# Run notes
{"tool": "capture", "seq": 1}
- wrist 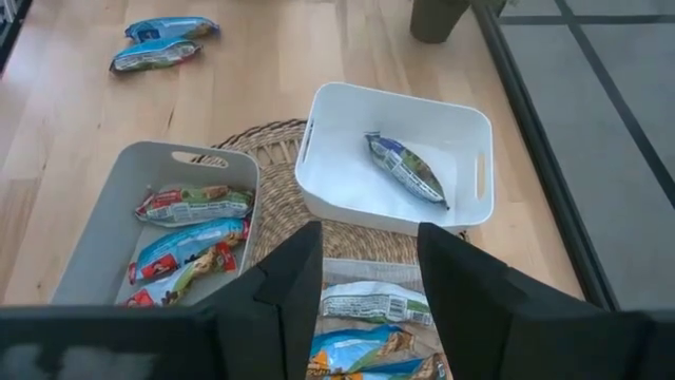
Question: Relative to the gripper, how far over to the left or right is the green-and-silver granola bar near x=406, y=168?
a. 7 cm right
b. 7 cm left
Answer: a

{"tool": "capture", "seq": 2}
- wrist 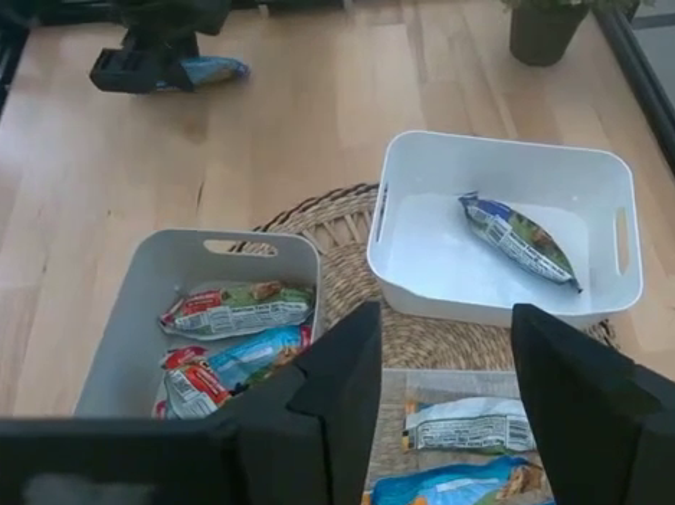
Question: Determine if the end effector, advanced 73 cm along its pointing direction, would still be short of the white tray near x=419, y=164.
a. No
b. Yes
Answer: a

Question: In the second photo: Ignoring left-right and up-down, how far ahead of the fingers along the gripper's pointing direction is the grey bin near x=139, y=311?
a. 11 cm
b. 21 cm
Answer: b

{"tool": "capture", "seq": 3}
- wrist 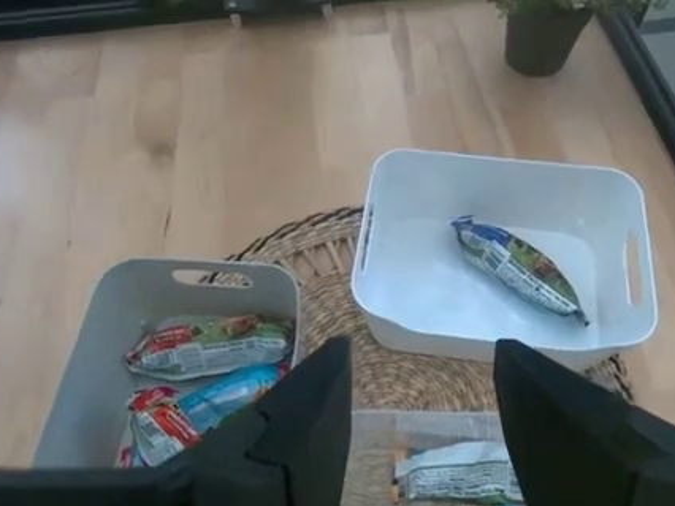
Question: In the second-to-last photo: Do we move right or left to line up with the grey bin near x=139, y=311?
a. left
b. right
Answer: a

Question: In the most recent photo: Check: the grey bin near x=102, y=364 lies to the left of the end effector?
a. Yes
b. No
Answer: a

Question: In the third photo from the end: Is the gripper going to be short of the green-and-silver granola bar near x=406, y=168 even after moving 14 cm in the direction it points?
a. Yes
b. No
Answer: a

